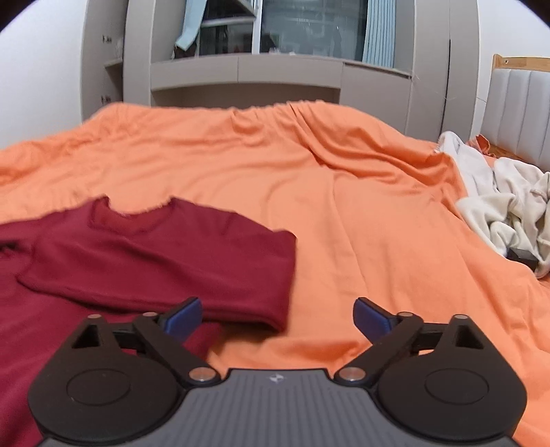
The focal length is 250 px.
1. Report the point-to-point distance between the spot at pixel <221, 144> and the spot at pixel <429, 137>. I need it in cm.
147.9 centimeters
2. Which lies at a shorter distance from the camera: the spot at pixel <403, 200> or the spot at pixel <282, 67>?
the spot at pixel <403, 200>
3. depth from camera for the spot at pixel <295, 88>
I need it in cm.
152.3 centimeters
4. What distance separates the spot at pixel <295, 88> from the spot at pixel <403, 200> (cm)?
145.3 centimeters
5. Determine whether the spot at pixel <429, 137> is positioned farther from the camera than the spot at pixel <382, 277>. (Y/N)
Y
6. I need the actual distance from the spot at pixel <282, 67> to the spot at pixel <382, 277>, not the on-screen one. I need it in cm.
158.6 centimeters
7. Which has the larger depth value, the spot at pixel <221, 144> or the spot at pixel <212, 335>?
the spot at pixel <221, 144>
